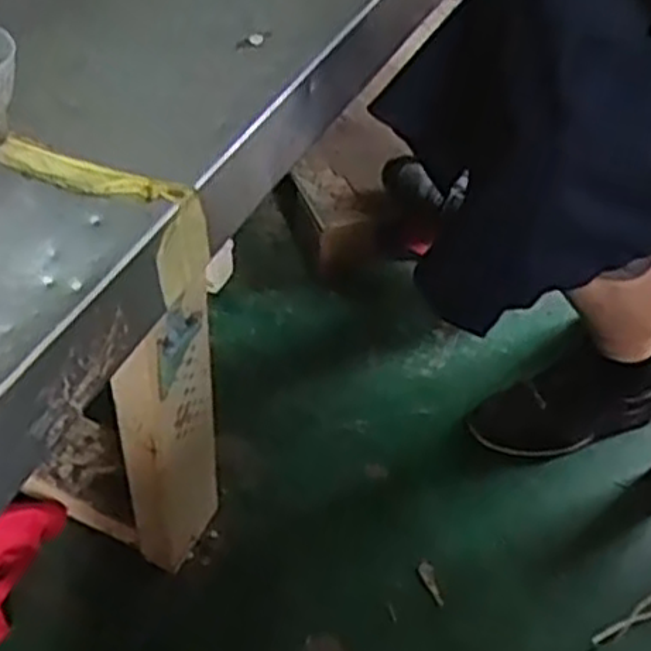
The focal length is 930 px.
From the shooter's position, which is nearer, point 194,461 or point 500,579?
point 194,461

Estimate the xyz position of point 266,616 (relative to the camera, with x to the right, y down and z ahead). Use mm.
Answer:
(-67, 324, 1046)

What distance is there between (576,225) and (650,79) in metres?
0.15

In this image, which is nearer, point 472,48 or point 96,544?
point 472,48

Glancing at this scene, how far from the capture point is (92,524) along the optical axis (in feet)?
3.41

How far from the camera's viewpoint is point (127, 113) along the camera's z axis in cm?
50.5

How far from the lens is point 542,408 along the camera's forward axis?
3.944ft

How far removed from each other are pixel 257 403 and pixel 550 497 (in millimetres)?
385

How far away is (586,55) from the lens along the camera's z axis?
30.58 inches

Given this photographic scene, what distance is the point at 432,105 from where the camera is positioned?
87.9 cm

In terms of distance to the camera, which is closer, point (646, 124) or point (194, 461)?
point (646, 124)

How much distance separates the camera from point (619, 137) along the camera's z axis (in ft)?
2.70

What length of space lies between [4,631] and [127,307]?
71.3cm

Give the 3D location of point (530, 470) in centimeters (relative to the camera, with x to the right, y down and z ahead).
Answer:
(25.9, 18.4, 119.5)

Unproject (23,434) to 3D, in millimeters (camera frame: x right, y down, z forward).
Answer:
(-129, 46, 392)

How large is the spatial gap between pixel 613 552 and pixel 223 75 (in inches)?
32.84

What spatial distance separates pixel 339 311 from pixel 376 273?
7.8cm

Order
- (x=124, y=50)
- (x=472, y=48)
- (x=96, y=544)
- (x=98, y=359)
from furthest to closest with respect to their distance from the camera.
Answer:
1. (x=96, y=544)
2. (x=472, y=48)
3. (x=124, y=50)
4. (x=98, y=359)

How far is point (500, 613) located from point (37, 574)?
0.52 m

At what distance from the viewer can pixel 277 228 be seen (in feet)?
4.85

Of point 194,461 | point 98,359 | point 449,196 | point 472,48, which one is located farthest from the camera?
point 449,196

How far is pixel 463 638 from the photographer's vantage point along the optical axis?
1.04 m

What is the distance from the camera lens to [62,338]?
0.40 metres
